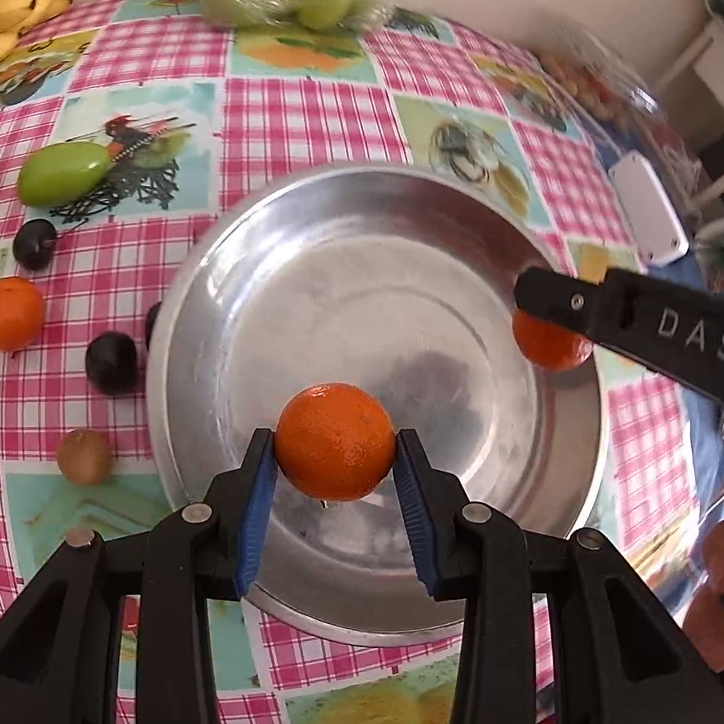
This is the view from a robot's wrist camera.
Which is larger in real life: the small brown fruit @ <83, 453> or the orange @ <334, 444>?
orange
Which way, right or left, should the small brown fruit @ <83, 453> be shifted to be centred horizontally in the image?
right
Toward the orange @ <334, 444>: must the small brown fruit @ <83, 453> shift left or right in the frame?
right
